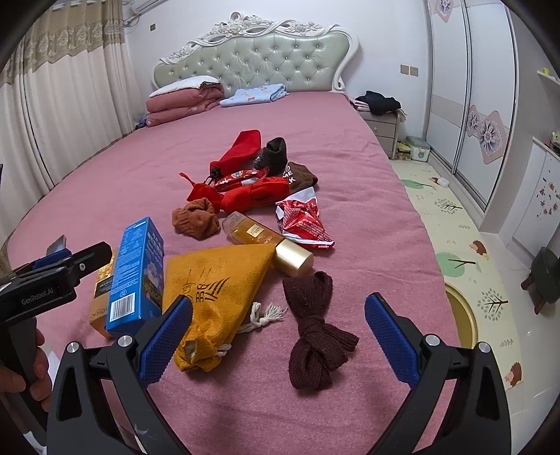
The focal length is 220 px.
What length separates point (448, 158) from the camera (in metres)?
1.290

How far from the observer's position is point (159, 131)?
3.637 ft

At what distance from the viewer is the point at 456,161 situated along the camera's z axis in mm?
1179

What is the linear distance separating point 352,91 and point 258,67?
89.4cm

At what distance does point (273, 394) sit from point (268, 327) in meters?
0.061

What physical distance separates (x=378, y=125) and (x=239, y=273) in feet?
5.940

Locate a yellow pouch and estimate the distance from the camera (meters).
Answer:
(217,291), 0.168 meters

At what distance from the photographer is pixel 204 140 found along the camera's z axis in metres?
0.686

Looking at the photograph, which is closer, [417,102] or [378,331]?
[378,331]

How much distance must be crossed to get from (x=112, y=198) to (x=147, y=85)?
2.343m

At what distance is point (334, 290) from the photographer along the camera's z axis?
0.659 ft

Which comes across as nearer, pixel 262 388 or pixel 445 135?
pixel 262 388

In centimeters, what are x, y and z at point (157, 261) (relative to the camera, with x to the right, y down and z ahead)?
(-14.8, 3.2, 23.2)

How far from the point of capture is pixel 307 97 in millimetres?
1330

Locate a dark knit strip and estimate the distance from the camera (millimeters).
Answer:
(315, 343), 141 millimeters

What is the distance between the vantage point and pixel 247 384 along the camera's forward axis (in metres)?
0.136

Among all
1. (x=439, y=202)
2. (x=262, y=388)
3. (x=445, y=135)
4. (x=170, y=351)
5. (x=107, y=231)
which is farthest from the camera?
(x=445, y=135)

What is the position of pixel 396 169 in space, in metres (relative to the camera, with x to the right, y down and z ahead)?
(0.947, -0.537, 1.498)

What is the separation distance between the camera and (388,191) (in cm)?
34.8
